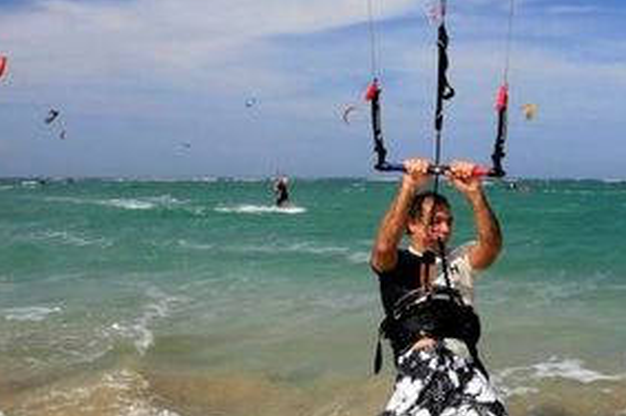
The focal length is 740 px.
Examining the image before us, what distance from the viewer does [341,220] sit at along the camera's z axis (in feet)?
149

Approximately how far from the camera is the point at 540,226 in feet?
122

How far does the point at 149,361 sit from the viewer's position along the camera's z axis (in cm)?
1124

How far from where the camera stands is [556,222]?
132 ft

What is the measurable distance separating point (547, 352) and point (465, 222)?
32291 millimetres

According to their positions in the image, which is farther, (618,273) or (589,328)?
(618,273)

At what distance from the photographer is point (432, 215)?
5434mm

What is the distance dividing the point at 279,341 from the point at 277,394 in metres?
2.78

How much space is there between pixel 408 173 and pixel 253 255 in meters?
20.6

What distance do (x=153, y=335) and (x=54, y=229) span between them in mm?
25305

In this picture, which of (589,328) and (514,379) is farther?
(589,328)

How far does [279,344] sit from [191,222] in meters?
31.8

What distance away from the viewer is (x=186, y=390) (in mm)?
9770

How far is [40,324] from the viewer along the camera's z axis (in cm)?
1409

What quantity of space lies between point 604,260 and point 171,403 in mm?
17260

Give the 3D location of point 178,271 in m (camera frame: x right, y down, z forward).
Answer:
(-3.68, 1.80, 21.49)

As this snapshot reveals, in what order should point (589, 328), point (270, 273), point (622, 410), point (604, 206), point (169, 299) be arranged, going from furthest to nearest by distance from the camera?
point (604, 206) → point (270, 273) → point (169, 299) → point (589, 328) → point (622, 410)

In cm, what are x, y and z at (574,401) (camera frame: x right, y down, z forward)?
(323, 239, 870)

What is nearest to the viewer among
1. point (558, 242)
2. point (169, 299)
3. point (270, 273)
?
point (169, 299)

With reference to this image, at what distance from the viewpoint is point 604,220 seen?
1649 inches

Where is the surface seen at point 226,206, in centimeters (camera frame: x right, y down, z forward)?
(-680, -4, 6244)

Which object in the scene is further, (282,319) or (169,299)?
(169,299)

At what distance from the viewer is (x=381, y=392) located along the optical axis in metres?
9.39
